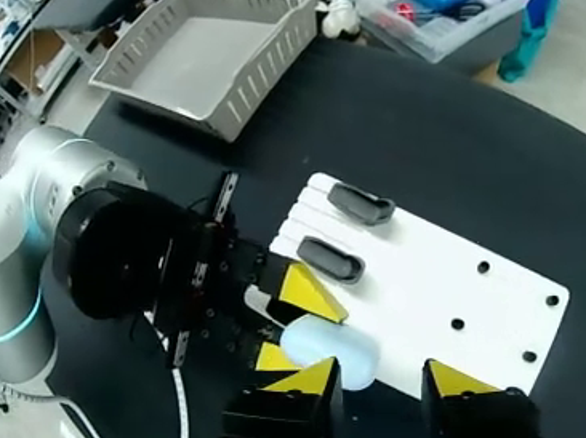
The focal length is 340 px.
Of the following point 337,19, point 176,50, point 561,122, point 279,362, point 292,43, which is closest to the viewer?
point 279,362

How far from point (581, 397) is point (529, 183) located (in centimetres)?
24.5

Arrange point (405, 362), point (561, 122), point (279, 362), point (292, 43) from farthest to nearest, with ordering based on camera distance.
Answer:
point (292, 43), point (561, 122), point (405, 362), point (279, 362)

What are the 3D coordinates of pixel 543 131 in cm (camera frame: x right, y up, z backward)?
(28.8, 11.1, -31.0)

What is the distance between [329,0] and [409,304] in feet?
2.586

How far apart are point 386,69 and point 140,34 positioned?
46.2 centimetres

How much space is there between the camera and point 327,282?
0.324 meters

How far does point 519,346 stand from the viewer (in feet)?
0.807

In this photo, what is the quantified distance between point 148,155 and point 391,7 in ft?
1.802

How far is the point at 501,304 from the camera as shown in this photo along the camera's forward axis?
0.867 ft

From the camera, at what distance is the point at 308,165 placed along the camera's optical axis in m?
0.381

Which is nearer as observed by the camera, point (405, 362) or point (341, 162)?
point (405, 362)

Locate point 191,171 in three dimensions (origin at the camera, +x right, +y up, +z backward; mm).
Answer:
(-137, 62, -432)

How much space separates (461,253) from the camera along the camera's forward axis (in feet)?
0.958

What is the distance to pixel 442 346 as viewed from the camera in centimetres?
27.1

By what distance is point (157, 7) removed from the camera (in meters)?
0.518

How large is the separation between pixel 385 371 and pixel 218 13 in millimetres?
624

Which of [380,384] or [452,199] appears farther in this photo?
[452,199]

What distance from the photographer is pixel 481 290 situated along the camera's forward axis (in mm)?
275

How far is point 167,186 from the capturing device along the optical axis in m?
0.438

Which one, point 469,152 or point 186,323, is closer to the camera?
point 186,323

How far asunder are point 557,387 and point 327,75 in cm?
46.2

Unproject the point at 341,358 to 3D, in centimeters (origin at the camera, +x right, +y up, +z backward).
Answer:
(2.0, -6.4, -14.4)
